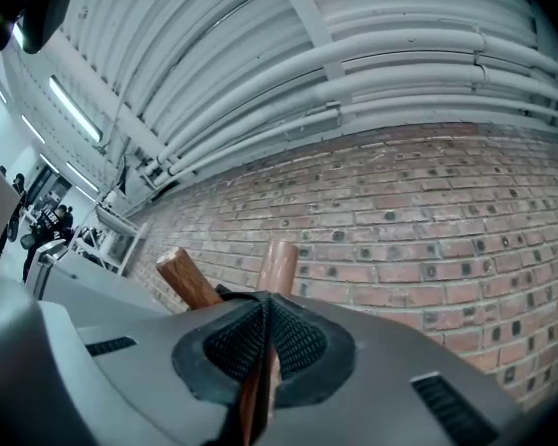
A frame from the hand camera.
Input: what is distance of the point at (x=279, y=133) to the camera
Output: 77.5 cm
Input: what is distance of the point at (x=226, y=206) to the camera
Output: 84.9 cm
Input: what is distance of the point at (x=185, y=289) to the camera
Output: 8.2 cm
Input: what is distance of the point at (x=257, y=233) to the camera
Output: 62.4 cm
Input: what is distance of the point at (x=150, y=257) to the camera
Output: 102.1 cm
